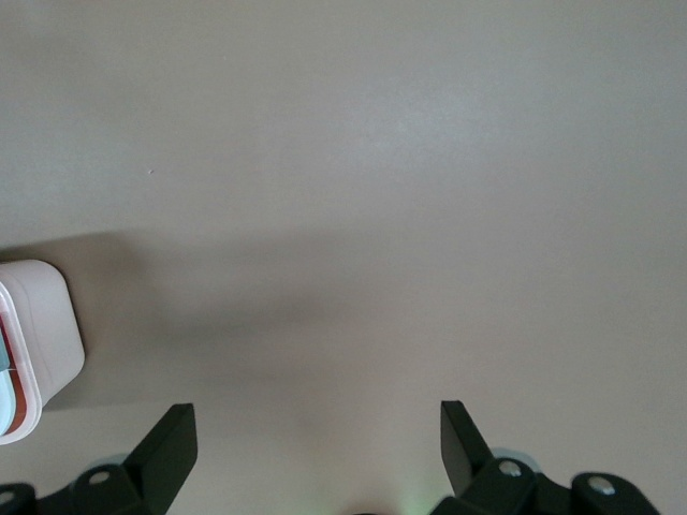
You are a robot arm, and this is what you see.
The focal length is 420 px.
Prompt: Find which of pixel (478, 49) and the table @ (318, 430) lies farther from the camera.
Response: table @ (318, 430)

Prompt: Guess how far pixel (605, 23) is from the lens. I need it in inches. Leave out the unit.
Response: 21.0

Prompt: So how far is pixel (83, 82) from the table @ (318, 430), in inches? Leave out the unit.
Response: 24.4

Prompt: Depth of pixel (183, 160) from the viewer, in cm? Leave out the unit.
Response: 58.7

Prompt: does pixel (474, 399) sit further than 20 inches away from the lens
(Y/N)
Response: Y

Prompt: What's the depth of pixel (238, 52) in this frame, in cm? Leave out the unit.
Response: 55.4

